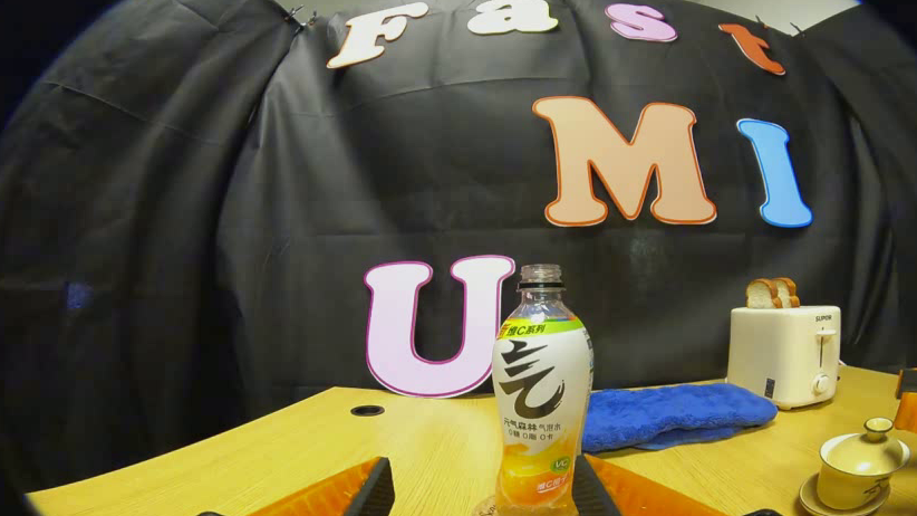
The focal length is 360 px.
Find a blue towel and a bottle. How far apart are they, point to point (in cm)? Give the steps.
Blue towel: pixel (662, 418), depth ≈ 36.0 cm
Bottle: pixel (543, 359), depth ≈ 19.2 cm
Difference across the image ≈ 20.4 cm
Depth difference = 36.0 - 19.2 = 16.8 cm
Total distance = sqrt(difference across the image^2 + depth difference^2) = sqrt(20.4^2 + 16.8^2) = 26.4 cm
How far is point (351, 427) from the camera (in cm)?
47.0
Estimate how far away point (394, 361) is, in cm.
68.5
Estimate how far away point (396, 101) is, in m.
0.683
